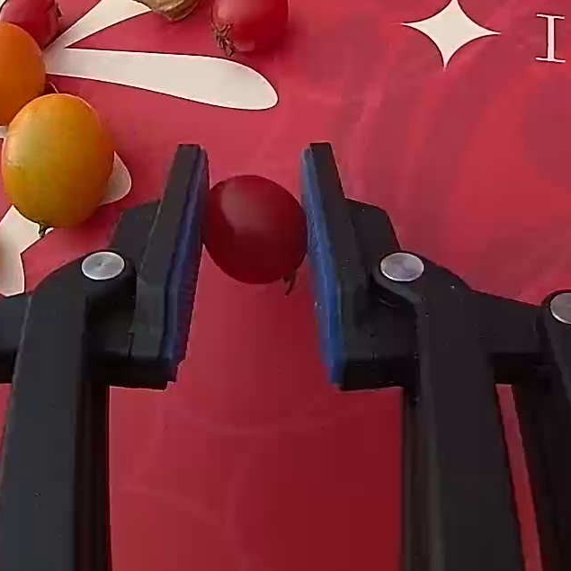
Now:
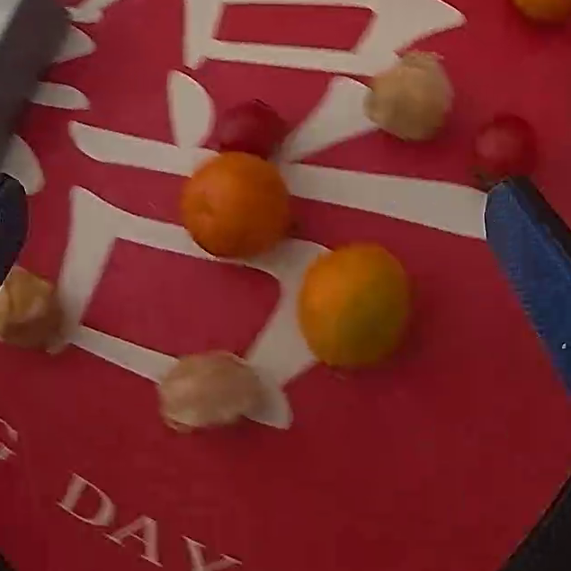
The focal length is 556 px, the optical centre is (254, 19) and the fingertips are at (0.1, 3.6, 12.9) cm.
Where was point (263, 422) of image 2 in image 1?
out of view
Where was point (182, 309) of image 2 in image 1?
out of view
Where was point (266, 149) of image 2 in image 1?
[43, 34]
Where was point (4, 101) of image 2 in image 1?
out of view
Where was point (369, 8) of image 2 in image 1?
out of view
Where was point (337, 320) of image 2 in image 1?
[21, 161]
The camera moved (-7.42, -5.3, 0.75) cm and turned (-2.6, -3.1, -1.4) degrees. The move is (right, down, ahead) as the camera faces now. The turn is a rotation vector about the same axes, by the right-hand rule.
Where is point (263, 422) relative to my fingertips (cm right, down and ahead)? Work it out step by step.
In image 1: out of view, so can't triangulate
Depth ≈ 14.2 cm
Right of the camera ≈ 0.3 cm
Down from the camera ≈ 12.7 cm
Offset = (right, down, depth) − fingertips = (0.3, 12.7, 14.2) − (0.1, 3.6, 12.9) = (0.2, 9.1, 1.3) cm
If I closed now, would that point be between the fingertips? no
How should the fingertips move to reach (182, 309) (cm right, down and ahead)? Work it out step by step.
In image 1: out of view, so can't triangulate
Depth ≈ 17.4 cm
Right of the camera ≈ -2.5 cm
Down from the camera ≈ 10.1 cm
Offset = (right, down, depth) − fingertips = (-2.5, 10.1, 17.4) − (0.1, 3.6, 12.9) = (-2.6, 6.5, 4.5) cm
If I closed now, would that point be between the fingertips? no
